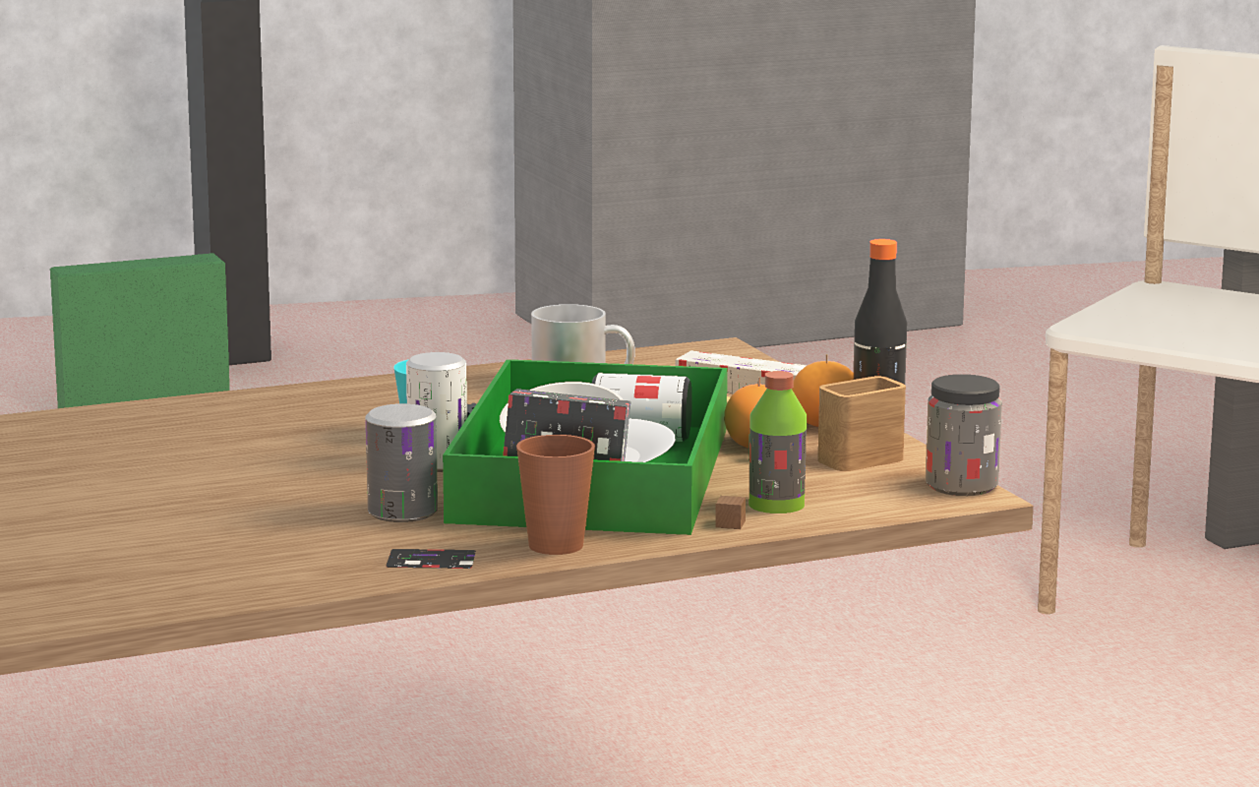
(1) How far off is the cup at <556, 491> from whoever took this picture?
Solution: about 2.71 metres
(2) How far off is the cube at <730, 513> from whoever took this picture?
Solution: about 2.81 metres
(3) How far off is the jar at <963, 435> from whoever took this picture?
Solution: about 2.90 metres
